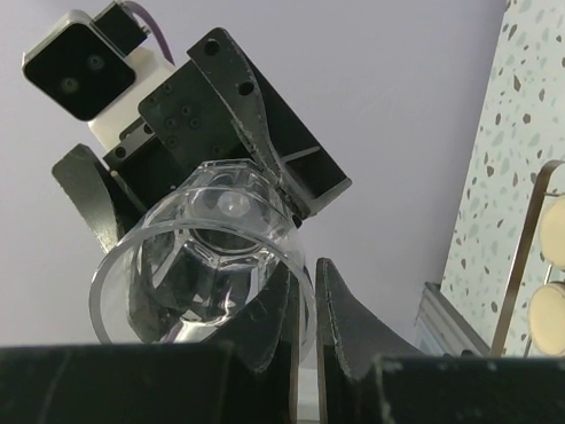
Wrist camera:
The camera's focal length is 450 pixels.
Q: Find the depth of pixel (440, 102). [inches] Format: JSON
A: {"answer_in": 30.2}
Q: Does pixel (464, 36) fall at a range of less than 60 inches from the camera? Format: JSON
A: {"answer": true}
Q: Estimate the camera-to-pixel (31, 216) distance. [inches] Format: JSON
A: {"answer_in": 31.2}
